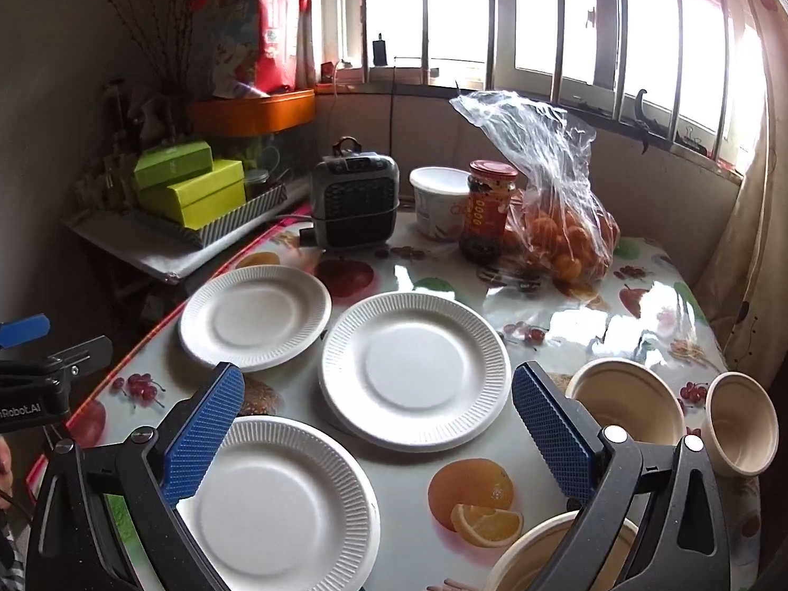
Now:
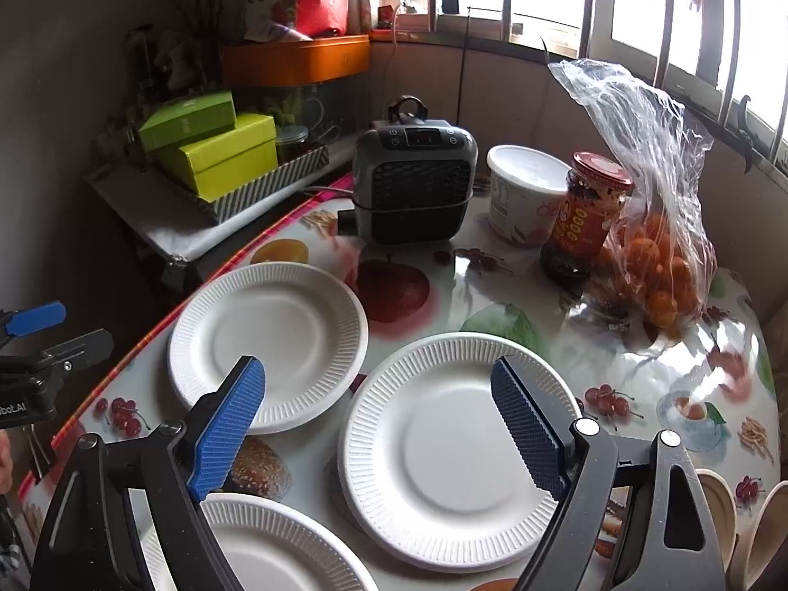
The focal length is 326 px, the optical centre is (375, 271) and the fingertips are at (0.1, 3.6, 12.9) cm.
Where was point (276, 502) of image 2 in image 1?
[276, 416]
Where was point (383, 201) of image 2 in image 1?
[334, 213]
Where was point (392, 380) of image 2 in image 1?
[351, 324]
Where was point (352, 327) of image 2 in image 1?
[319, 300]
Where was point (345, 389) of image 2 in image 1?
[317, 336]
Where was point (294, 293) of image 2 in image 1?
[272, 284]
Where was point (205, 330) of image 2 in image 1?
[207, 315]
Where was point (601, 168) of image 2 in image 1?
[491, 168]
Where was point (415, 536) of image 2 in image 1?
[387, 428]
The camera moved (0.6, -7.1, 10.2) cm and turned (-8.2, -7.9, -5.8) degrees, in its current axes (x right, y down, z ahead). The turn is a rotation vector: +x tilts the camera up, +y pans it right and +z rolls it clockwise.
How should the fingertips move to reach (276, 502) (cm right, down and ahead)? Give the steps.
Same point in image 1: (276, 416)
Lens distortion: too large to triangulate
Depth by eye: about 16.0 cm
Right of the camera: about -6.2 cm
Down from the camera: about 14.5 cm
From the fingertips = (right, down, depth) - fingertips = (-6.2, 14.5, 16.0) - (0.1, 3.6, 12.9) = (-6.3, 10.9, 3.1) cm
If I closed now, would that point be between the fingertips? no
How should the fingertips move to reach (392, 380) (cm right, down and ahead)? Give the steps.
Same point in image 1: (351, 324)
Lens distortion: small
With the camera's turn undone = (351, 324) rotated by (8.2, 7.9, 5.8) degrees = (393, 276)
Shift in y = 276 - 380 = -104 px
Pixels from centre = 276 - 271 = 5 px
Depth = (focal length * move down - pixels from centre * move ahead) / shift = (326 * (-7.1) - 5 * 10.2) / (-104) = (-2314.6 - 51) / (-104) = -2365.6 / (-104) = 22.7 cm
Right of the camera: about 1.3 cm
Down from the camera: about 7.9 cm
From the fingertips = (right, down, depth) - fingertips = (1.3, 7.9, 22.7) - (0.1, 3.6, 12.9) = (1.2, 4.3, 9.8) cm
If I closed now, would that point be between the fingertips? no
